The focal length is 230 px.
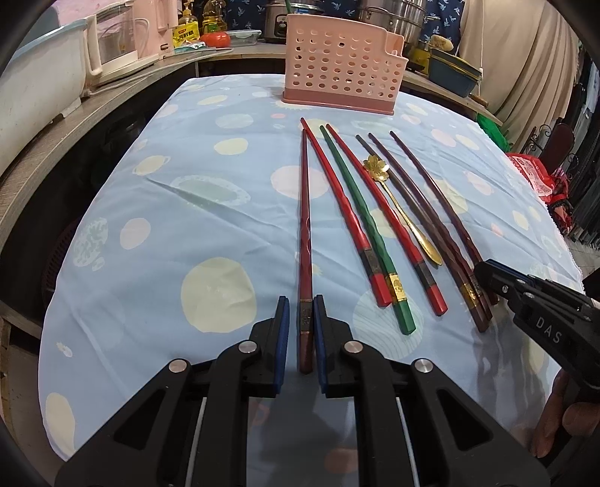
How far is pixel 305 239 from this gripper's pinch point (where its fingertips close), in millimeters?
44

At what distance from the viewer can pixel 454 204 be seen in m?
0.196

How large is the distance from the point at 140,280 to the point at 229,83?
1.392 ft

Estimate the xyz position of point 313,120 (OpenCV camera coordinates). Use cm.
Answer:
(1.7, -15.6, 26.5)

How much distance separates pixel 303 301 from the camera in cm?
12.7

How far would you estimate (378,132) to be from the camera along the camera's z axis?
264 mm

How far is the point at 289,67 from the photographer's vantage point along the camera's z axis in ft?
0.860

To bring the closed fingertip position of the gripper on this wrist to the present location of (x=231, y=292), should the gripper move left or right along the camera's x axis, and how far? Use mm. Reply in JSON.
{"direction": "left", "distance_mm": 39}

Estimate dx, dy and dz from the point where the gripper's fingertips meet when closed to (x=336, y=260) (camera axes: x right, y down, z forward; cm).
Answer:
(2.4, -2.4, 1.6)

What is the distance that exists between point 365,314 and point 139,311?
13.8 cm

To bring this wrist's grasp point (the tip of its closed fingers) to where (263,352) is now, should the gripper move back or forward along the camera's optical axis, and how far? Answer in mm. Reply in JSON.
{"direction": "back", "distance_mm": 57}

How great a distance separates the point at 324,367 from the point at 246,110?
316mm

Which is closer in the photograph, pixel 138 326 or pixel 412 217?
pixel 138 326

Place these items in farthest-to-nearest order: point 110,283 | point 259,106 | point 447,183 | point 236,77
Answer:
1. point 236,77
2. point 259,106
3. point 447,183
4. point 110,283

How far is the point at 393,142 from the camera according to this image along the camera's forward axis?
0.253 m

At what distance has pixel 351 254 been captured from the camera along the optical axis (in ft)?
0.493

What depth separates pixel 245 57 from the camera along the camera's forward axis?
1.627ft

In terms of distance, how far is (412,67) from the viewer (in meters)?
0.632

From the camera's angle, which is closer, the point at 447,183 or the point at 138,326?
the point at 138,326

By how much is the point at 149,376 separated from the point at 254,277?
0.290 feet

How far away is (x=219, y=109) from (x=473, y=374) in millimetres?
401

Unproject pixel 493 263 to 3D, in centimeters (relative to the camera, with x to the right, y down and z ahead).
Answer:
(15.3, 1.6, 13.5)

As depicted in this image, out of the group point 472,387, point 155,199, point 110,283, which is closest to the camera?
point 472,387

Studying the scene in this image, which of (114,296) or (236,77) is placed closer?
(114,296)

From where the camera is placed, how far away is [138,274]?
0.126 m

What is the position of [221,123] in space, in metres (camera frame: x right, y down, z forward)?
(-0.099, -0.151, 0.249)

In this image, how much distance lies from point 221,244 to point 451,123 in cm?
50.2
